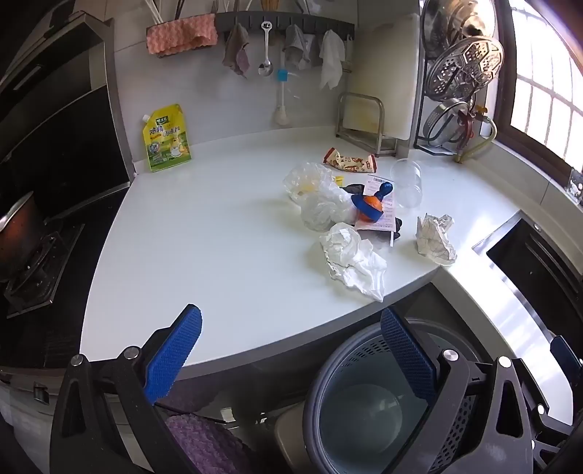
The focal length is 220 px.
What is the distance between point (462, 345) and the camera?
22.9 cm

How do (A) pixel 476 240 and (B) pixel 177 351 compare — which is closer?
(B) pixel 177 351

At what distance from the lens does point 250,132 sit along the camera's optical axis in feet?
2.016

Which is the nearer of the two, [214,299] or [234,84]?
[214,299]

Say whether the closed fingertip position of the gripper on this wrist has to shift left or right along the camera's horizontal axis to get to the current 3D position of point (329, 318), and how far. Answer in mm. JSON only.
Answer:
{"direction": "right", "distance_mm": 39}

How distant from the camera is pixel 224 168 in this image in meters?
0.506

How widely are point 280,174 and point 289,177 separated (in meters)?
0.121

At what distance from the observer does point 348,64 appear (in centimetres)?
51.8

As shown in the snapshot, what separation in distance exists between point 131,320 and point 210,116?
56.8 centimetres

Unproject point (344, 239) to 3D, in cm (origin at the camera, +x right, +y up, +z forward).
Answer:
(6.1, 0.6, 24.9)

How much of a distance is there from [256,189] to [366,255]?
25.1cm

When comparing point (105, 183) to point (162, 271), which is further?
point (105, 183)

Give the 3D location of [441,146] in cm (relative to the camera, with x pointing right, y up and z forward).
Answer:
(49.8, 32.2, 56.4)

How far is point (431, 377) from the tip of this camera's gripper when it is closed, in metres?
0.090

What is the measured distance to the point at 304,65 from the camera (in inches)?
19.84

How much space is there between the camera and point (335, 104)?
0.640 metres

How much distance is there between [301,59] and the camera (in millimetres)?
439

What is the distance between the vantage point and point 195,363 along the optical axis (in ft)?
0.569

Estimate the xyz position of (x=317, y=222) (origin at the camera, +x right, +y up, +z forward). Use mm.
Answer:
(36, 30, 303)

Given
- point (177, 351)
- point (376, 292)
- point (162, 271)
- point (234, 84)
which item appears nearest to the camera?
point (177, 351)

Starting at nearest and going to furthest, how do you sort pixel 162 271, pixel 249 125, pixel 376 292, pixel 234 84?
pixel 376 292, pixel 162 271, pixel 234 84, pixel 249 125

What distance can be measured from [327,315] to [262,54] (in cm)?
66.5

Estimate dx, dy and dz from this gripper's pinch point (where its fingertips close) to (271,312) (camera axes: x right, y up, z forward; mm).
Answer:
(-20, -35, 89)

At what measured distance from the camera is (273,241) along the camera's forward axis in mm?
300

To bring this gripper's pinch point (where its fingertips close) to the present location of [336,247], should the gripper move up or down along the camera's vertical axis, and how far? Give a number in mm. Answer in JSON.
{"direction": "up", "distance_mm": 32}

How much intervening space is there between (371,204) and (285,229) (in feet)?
0.411

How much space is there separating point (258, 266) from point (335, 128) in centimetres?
64.2
